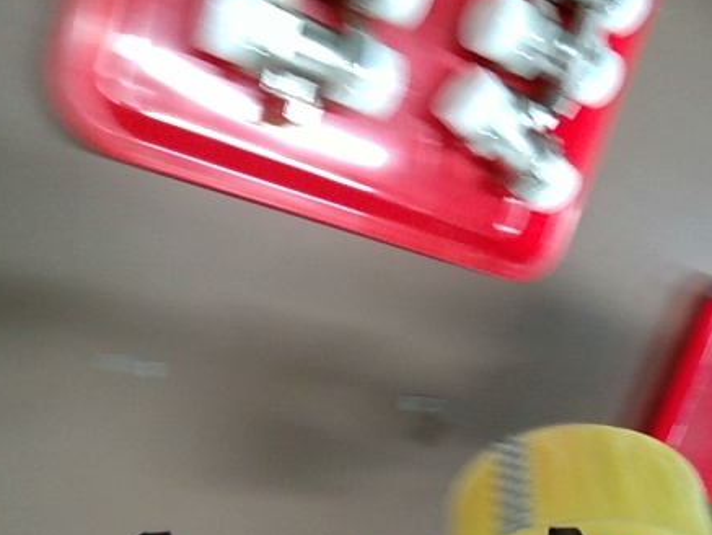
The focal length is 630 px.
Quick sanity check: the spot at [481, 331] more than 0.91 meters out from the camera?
no
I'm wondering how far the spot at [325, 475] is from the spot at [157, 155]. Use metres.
about 0.254 meters
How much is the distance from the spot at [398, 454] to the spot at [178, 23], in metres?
about 0.328 meters
